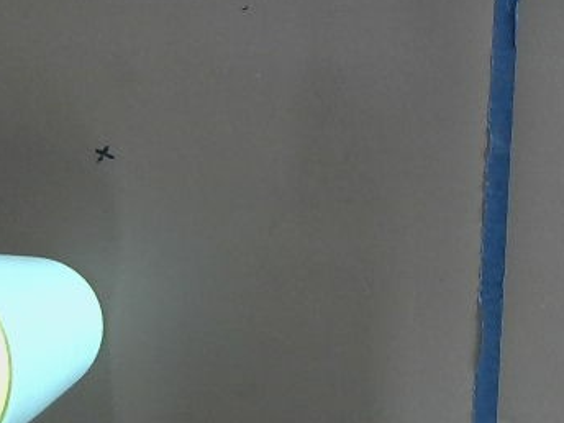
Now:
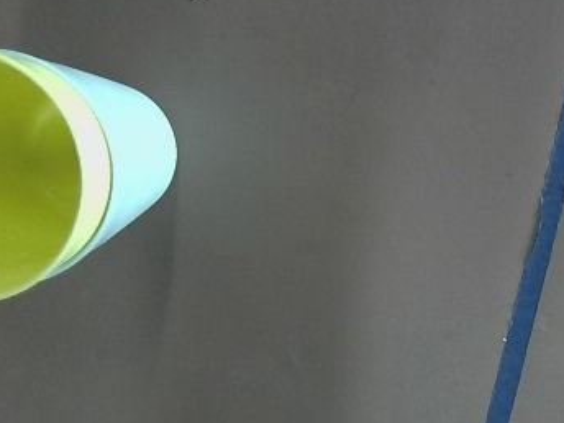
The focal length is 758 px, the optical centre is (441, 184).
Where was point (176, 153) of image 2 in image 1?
[102, 316]
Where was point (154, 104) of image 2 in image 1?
[73, 270]
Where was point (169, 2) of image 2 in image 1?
[77, 167]
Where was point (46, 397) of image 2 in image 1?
out of view
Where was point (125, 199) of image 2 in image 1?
[32, 379]
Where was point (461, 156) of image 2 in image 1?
[390, 269]
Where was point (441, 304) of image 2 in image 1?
out of view
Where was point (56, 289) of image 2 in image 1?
out of view
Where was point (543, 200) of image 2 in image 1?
[481, 300]
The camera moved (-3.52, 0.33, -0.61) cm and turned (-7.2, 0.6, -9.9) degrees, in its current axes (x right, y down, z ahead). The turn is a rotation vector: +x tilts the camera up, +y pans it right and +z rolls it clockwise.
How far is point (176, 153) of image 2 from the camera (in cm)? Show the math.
Match in image 1: (102, 316)
Lens distortion: small
Without the rotation = (102, 316) rotated by (7.2, -0.6, 9.9) degrees = (86, 160)
Parallax in x = 86 − 176 = -90 px
Pixels from centre = 86 − 441 = -355 px
Depth = (focal length × move right − pixels from centre × move ahead) / parallax = (758 × (-3.52) − (-355) × (-0.61)) / (-90) = (-2668.16 − 216.55) / (-90) = -2884.71 / (-90) = 32.1 cm
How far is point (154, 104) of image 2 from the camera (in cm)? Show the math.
Match in image 1: (73, 270)
Lens distortion: small
Without the rotation = (73, 270) rotated by (7.2, -0.6, 9.9) degrees = (62, 110)
Parallax in x = 62 − 154 = -92 px
Pixels from centre = 62 − 441 = -379 px
Depth = (focal length × move right − pixels from centre × move ahead) / parallax = (758 × (-3.52) − (-379) × (-0.61)) / (-92) = (-2668.16 − 231.19) / (-92) = -2899.35 / (-92) = 31.5 cm
